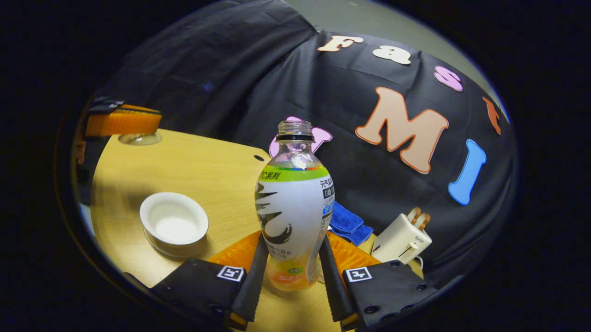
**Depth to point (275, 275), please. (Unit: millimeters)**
Measured from the camera, point (275, 275) is 109 millimeters away.

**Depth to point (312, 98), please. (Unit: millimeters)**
Measured from the camera, point (312, 98) is 655 millimeters away.

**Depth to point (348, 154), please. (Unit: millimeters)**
Measured from the camera, point (348, 154) is 609 millimeters away.

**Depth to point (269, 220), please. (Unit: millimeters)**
Measured from the camera, point (269, 220) is 89 millimeters away.

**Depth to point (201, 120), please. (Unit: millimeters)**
Measured from the camera, point (201, 120) is 760 millimeters away.

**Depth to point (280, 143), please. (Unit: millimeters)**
Measured from the camera, point (280, 143) is 105 millimeters away.

